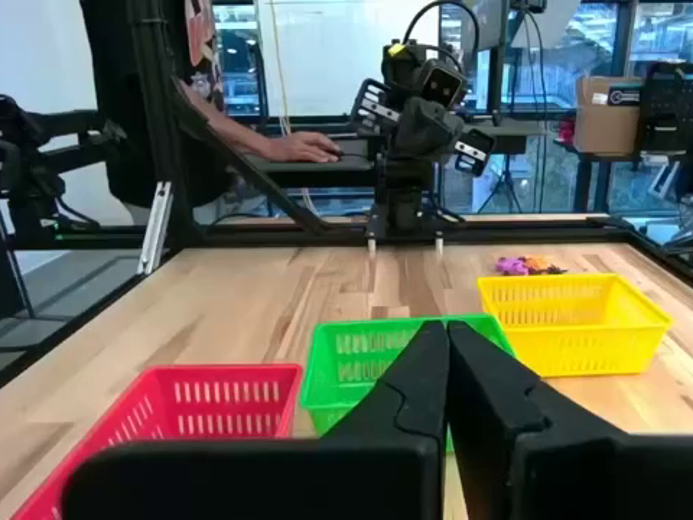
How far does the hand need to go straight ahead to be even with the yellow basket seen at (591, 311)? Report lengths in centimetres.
I'd say 34.7 cm.
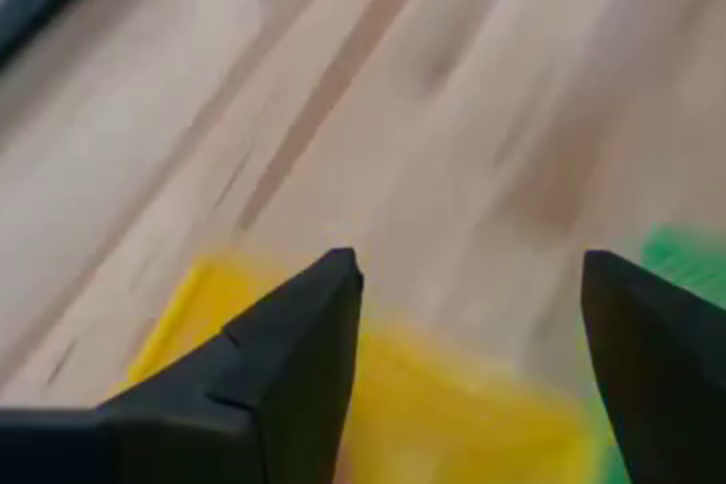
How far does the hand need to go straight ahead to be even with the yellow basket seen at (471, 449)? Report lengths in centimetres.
I'd say 10.8 cm.
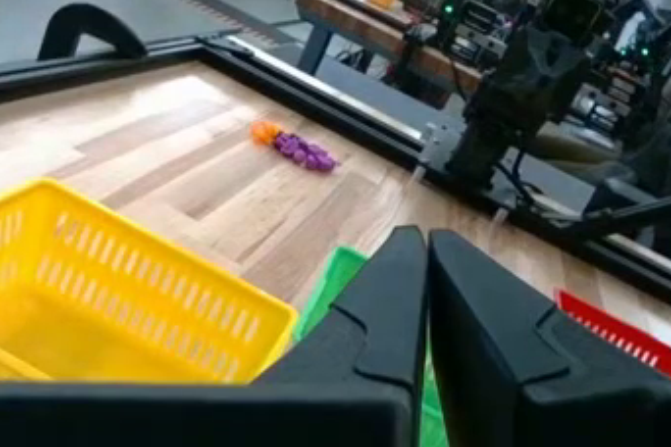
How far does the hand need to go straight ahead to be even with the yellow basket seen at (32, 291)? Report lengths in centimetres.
I'd say 18.4 cm.
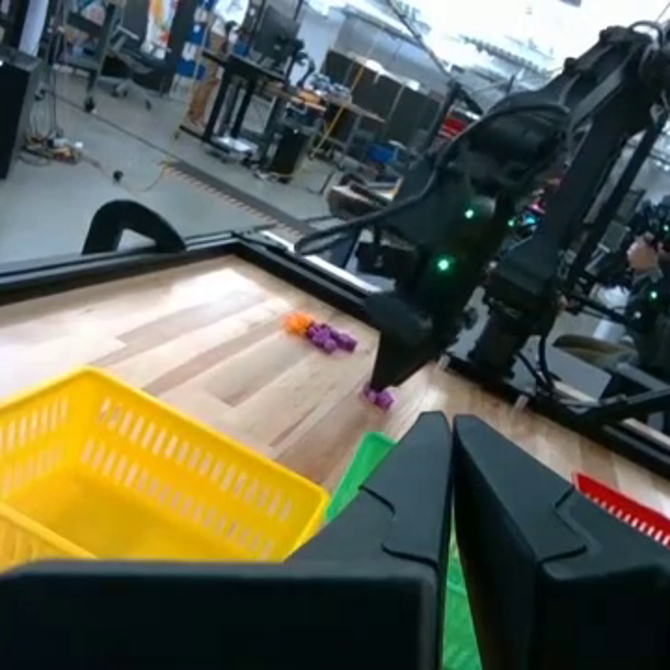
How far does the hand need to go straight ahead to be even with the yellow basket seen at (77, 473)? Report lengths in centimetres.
I'd say 18.4 cm.
